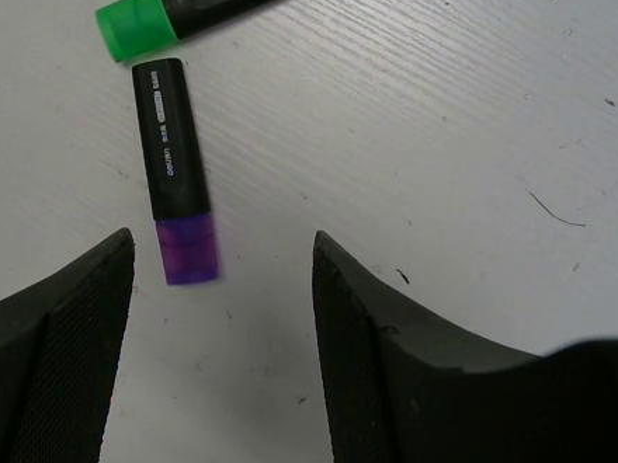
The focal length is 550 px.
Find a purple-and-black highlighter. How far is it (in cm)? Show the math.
Location: (177, 180)
Opposite edges: (156, 61), (193, 283)
Size in pixels = sqrt((193 - 156)^2 + (283 - 61)^2) = 225 px
Physical size ≈ 10.4 cm
Distance = focal length * physical size / size in pixels = 550 * 10.4 / 225 = 25.4 cm
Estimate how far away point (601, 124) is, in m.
0.235
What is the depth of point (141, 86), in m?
0.252
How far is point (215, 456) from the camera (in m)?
0.283
